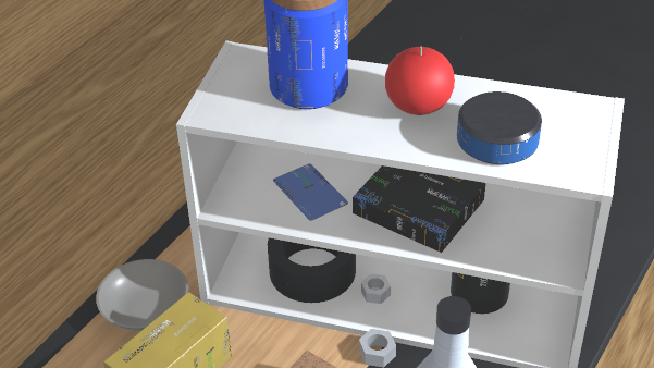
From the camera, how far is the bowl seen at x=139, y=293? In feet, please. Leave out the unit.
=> 4.5
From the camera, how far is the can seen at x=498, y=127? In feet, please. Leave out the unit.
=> 3.7
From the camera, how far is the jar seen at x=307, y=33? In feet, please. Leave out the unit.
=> 3.7
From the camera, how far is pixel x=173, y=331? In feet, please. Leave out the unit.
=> 4.1
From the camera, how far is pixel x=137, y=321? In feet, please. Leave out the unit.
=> 4.4
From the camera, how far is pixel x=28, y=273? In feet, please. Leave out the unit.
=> 7.8
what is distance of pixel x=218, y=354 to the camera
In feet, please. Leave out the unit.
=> 4.2
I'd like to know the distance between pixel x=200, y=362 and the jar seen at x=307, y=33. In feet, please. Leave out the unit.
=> 1.3
